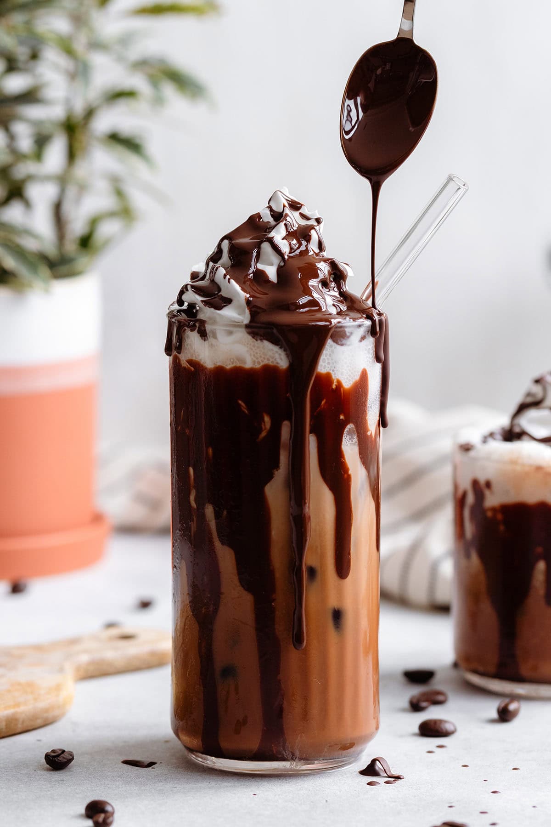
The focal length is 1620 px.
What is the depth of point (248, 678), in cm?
51.8
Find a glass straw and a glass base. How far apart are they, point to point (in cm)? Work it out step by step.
Glass straw: pixel (416, 238), depth ≈ 55.1 cm
Glass base: pixel (271, 765), depth ≈ 52.2 cm
Difference across the image ≈ 18.0 cm
Depth difference = 55.1 − 52.2 = 2.9 cm
Straight-line distance = √(difference across the image² + depth difference²) = √(18.0² + 2.9²) = 18.2 cm
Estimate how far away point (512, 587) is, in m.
0.60
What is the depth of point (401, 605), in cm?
74.8
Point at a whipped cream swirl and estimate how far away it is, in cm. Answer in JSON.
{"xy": [271, 272], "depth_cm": 51.5}
